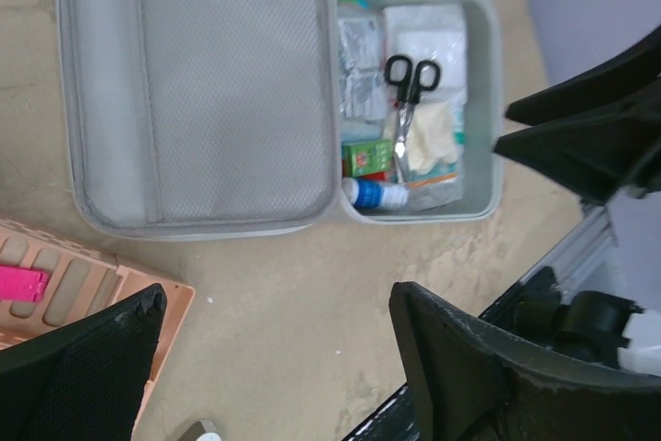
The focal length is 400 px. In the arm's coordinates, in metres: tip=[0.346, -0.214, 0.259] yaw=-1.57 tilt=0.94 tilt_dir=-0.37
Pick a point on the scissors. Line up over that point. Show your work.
Scissors: at (409, 84)
Where the gripper would land: (176, 255)
Error right in the picture: about 0.233 m
Error up in the picture: about 0.185 m
Picture right, in the arm's axes = (cos(yaw), sin(yaw)) = (cos(-1.57), sin(-1.57)) = (0.001, -1.000)
Picture up, in the arm's axes = (-sin(yaw), cos(yaw)) = (1.000, 0.001)
Move = error right * picture right + error up * picture up = 0.233 * (0.001, -1.000) + 0.185 * (1.000, 0.001) = (0.185, -0.233) m
New position = tip + move = (0.346, -0.214) + (0.185, -0.233) = (0.531, -0.447) m
Length of the move = sqrt(0.185^2 + (-0.233)^2) = 0.298 m
Lined up already (within 0.02 m)? 0.298 >= 0.02, so no
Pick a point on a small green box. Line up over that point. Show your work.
Small green box: at (366, 155)
Where the gripper would land: (176, 255)
Error right in the picture: about 0.186 m
Error up in the picture: about 0.105 m
Picture right, in the arm's axes = (cos(yaw), sin(yaw)) = (cos(-1.57), sin(-1.57)) = (0.001, -1.000)
Picture up, in the arm's axes = (-sin(yaw), cos(yaw)) = (1.000, 0.001)
Move = error right * picture right + error up * picture up = 0.186 * (0.001, -1.000) + 0.105 * (1.000, 0.001) = (0.105, -0.186) m
New position = tip + move = (0.346, -0.214) + (0.105, -0.186) = (0.451, -0.400) m
Length of the move = sqrt(0.105^2 + (-0.186)^2) = 0.214 m
Lined up already (within 0.02 m)? 0.214 >= 0.02, so no
